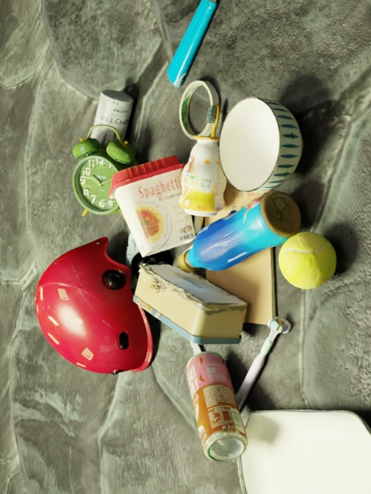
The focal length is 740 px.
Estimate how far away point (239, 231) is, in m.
0.930
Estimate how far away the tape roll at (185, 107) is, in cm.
108.6
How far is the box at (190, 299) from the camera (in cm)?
102.0
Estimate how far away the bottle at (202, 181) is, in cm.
101.9
